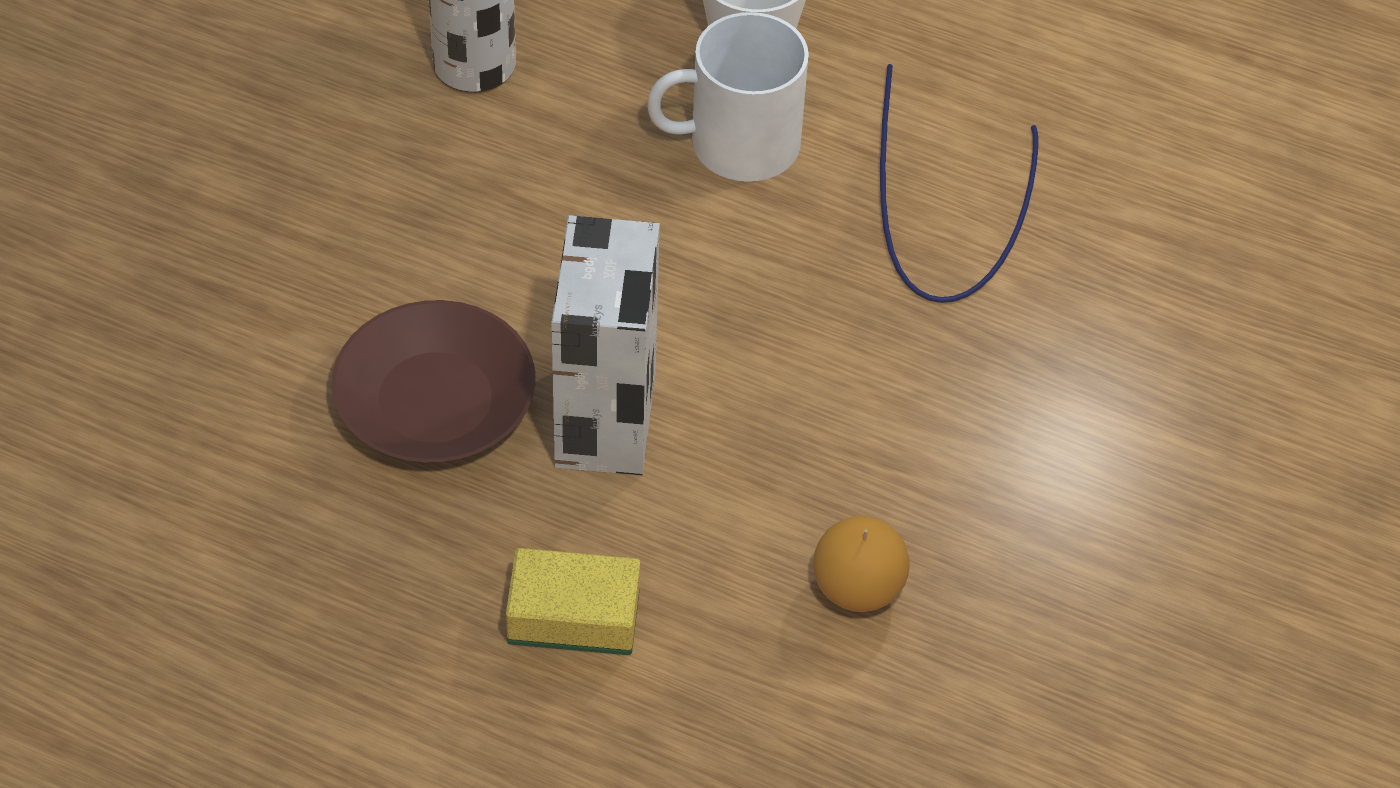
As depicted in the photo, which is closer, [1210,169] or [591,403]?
[591,403]

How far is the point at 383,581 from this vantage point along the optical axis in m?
1.893

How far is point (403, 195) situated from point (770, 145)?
284 mm

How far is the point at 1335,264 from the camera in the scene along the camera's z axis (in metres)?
2.090

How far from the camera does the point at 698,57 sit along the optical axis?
6.775ft

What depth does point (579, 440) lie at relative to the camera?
192.5cm

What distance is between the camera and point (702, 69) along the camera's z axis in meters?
2.058

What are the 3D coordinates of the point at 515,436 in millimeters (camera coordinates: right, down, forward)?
(-133, 31, 1971)

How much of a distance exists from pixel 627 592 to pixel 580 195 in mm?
390

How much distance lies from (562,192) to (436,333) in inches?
6.80

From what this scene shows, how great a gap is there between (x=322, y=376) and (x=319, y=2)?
1.252 ft

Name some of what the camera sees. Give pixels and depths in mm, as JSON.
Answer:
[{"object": "plate", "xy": [433, 381], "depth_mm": 1993}, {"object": "mug", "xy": [736, 117], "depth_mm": 2067}]

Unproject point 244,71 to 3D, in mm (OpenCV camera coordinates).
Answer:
(-362, -256, 2177)

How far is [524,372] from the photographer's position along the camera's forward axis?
6.492 ft

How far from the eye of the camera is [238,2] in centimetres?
222.2

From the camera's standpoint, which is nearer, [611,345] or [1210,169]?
[611,345]

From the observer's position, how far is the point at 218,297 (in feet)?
6.689
